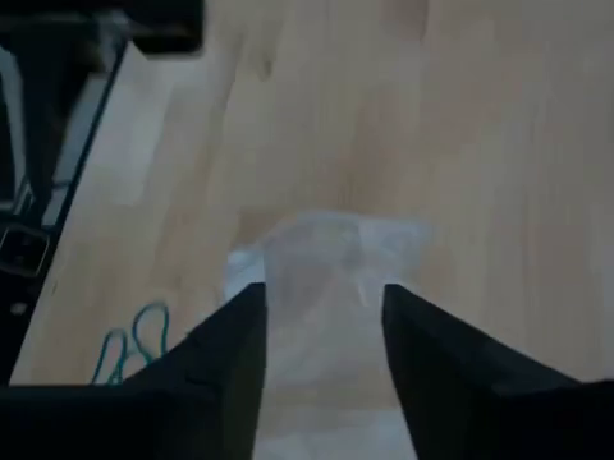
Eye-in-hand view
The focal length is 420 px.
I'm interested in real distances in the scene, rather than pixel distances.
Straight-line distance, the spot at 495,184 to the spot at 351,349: one hundred twenty-one millimetres.
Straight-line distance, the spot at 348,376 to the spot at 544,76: two hundred one millimetres.
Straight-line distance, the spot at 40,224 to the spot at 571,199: four hundred sixty-six millimetres.
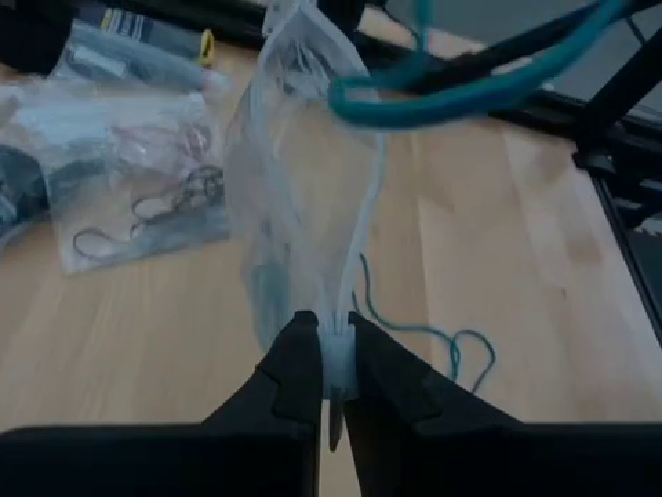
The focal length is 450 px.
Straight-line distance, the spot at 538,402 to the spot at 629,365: one hundred twenty millimetres.
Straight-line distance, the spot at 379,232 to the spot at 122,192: two hundred thirty-one millimetres.
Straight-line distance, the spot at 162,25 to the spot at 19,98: one hundred seventy-four millimetres.
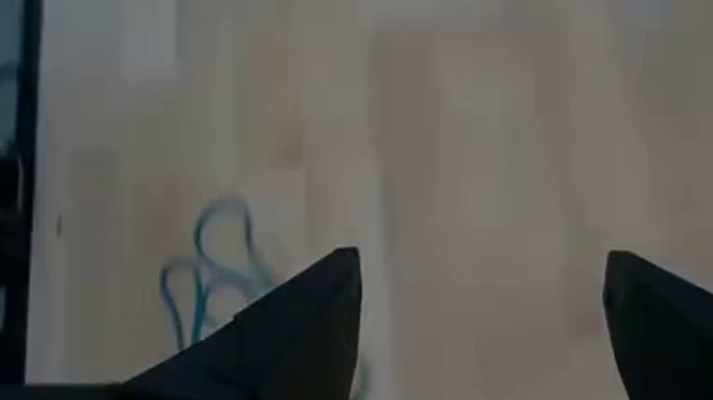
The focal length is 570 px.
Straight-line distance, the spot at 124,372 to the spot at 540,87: two hundred eighty-one millimetres.
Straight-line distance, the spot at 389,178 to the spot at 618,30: one hundred thirty-four millimetres.
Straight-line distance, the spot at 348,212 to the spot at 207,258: ninety millimetres.
